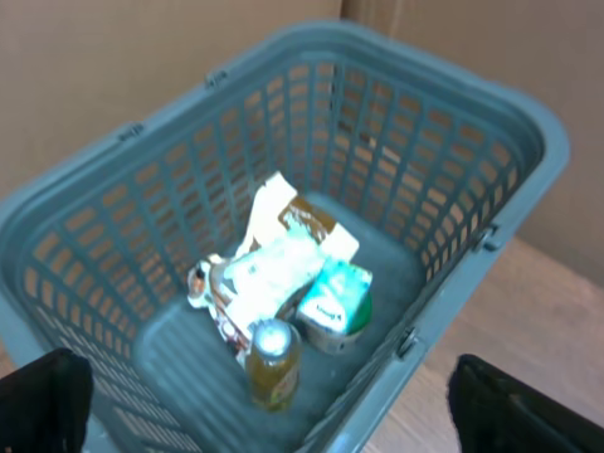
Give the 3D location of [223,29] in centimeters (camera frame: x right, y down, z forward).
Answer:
(-9.7, -24.2, 49.5)

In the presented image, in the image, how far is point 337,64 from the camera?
1.528ft

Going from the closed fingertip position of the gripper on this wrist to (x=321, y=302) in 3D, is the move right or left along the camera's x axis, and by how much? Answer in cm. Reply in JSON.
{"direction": "right", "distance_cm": 2.8}

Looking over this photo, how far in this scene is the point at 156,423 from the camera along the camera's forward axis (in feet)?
1.063

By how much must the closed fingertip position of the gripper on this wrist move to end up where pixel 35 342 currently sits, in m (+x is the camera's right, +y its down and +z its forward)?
(-0.152, 0.037, 0.138)

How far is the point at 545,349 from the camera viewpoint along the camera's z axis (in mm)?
543

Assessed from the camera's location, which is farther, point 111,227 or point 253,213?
point 253,213

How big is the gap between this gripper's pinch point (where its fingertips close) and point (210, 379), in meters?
0.410

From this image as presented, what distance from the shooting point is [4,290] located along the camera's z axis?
0.848 feet

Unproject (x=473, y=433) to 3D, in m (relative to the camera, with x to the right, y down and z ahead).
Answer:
(0.036, 0.044, 0.090)

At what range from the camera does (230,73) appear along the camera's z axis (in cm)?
40.5

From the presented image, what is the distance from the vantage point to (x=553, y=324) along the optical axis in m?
0.565

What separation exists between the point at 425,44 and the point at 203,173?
1.231 ft

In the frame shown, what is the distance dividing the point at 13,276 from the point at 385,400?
0.272 metres

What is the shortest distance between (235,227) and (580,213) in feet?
1.484

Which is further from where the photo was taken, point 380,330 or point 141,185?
point 380,330

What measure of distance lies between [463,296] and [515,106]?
0.652ft

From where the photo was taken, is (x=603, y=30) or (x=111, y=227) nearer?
(x=111, y=227)

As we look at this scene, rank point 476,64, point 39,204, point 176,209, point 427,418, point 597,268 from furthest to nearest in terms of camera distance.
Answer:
1. point 597,268
2. point 476,64
3. point 427,418
4. point 176,209
5. point 39,204

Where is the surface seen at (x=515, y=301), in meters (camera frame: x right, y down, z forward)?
(0.288, 0.102, 0.580)

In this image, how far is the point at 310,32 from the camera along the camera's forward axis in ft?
1.458

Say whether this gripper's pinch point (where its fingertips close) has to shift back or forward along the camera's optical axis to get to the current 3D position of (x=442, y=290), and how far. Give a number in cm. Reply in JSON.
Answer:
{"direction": "forward", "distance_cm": 18.0}

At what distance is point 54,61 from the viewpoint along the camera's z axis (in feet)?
1.159

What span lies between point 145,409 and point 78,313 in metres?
0.110

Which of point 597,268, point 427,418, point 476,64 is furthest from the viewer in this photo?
point 597,268

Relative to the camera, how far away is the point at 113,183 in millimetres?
348

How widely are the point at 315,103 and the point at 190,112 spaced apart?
18.2 cm
